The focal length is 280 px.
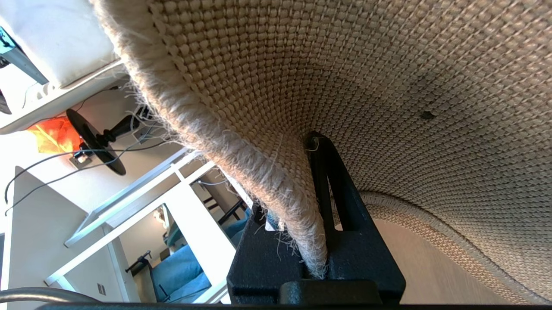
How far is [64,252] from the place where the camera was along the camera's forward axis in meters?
0.896

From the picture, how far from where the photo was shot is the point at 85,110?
3.630 ft

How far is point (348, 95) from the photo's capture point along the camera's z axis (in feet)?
0.436
